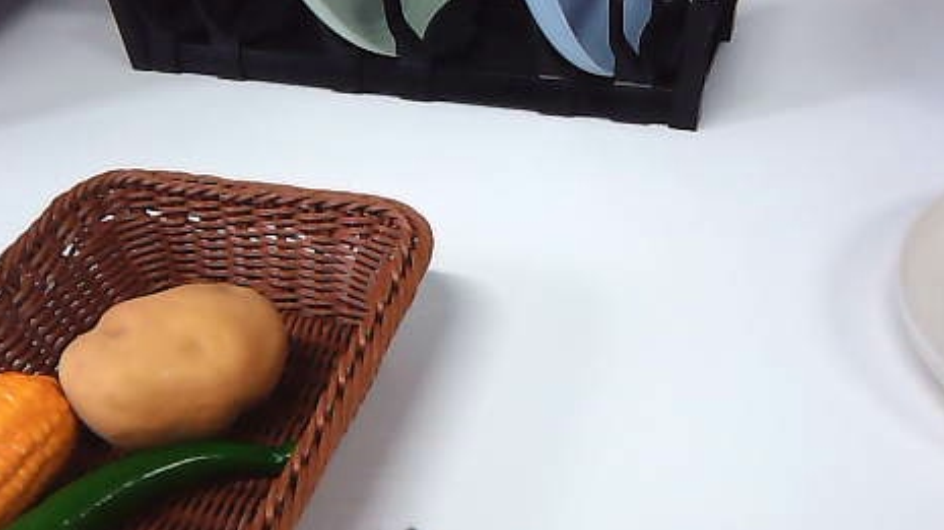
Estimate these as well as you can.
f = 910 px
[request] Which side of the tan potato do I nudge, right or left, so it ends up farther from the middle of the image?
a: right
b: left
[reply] a
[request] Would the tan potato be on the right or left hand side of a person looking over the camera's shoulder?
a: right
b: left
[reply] b
